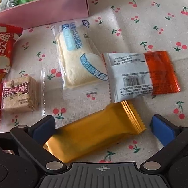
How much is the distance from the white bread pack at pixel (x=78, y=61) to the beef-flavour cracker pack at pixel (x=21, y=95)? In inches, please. 2.7
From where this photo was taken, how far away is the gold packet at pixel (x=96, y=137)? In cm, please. 14.1
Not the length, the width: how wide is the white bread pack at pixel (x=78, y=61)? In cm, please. 4.3
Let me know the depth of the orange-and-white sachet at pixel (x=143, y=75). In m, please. 0.157
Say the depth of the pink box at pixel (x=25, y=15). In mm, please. 189
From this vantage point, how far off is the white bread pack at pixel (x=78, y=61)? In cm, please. 15.9
